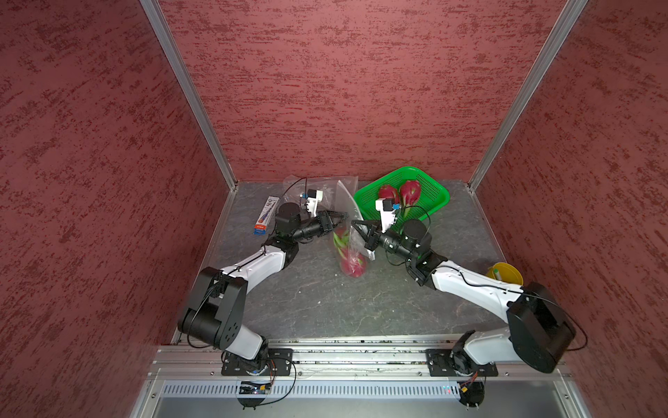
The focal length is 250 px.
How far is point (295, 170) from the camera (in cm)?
122.9
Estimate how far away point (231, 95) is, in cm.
92.7
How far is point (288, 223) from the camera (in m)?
0.655
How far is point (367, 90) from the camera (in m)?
0.901
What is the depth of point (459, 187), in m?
1.237
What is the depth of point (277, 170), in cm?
121.0
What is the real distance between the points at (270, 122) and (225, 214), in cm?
47.9
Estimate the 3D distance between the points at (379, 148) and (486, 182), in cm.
53.2
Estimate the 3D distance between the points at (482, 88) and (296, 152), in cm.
76.2
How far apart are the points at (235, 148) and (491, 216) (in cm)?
119.2
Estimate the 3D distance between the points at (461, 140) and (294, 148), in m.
0.722
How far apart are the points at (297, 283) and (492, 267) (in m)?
0.672
